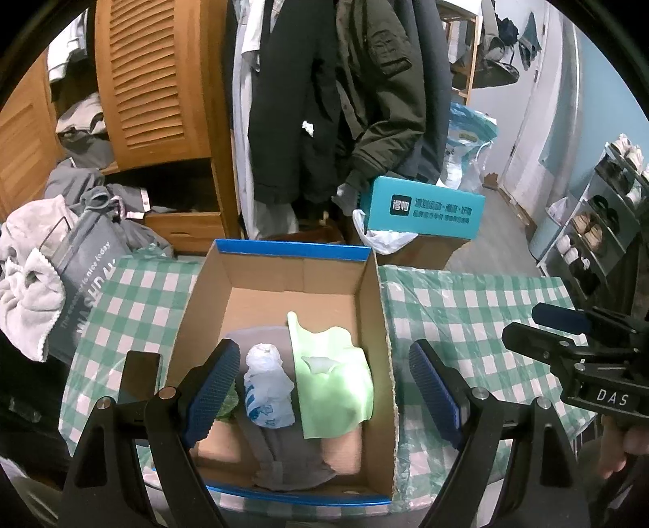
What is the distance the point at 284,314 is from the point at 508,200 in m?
1.980

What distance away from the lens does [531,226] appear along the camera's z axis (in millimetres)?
1305

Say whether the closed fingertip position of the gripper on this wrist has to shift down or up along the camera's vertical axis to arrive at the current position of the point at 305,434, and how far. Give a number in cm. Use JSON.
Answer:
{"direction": "down", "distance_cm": 12.5}

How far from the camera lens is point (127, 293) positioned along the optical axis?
38.0cm

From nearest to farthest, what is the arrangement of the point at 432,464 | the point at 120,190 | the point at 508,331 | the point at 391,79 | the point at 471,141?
the point at 508,331 → the point at 432,464 → the point at 391,79 → the point at 471,141 → the point at 120,190

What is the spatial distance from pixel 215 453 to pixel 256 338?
173 millimetres

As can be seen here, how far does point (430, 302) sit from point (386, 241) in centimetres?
23.1

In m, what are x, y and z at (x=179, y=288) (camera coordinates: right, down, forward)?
(-0.262, 0.028, 0.402)

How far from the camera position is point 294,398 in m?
0.242

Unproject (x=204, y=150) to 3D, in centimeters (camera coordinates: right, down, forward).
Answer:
(-33.7, -35.0, 58.9)

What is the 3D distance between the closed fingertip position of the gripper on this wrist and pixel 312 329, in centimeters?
24.8

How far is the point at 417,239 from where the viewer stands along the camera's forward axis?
0.641 metres

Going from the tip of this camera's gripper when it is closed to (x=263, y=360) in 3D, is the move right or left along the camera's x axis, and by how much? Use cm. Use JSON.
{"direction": "left", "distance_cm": 6.1}

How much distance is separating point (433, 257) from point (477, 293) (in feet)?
1.013

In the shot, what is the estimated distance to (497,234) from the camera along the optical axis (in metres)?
1.212

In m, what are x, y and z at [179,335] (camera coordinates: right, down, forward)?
(-0.159, 0.068, 0.237)

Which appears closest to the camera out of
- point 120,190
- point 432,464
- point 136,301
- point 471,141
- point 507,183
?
point 432,464

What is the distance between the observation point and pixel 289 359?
10.81 inches

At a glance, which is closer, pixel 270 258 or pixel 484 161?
pixel 270 258

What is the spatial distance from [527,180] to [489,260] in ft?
3.118

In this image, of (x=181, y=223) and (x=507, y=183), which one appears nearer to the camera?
(x=181, y=223)

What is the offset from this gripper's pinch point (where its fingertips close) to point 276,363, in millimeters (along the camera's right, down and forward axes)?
(-49, 59, 116)

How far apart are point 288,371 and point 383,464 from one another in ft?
0.482

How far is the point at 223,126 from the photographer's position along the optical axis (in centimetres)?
61.1

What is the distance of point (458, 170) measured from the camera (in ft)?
1.889

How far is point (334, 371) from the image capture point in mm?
276

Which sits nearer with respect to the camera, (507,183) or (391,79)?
(391,79)
